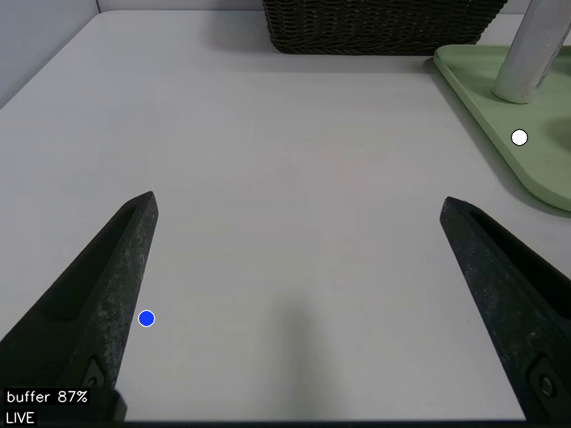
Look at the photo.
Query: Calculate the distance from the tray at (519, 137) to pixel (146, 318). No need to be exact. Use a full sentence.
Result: The direct distance between the tray at (519, 137) and pixel (146, 318) works out to 31 centimeters.
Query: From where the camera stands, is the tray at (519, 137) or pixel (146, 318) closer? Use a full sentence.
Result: For the tray at (519, 137) versus pixel (146, 318), closer to the camera is pixel (146, 318).
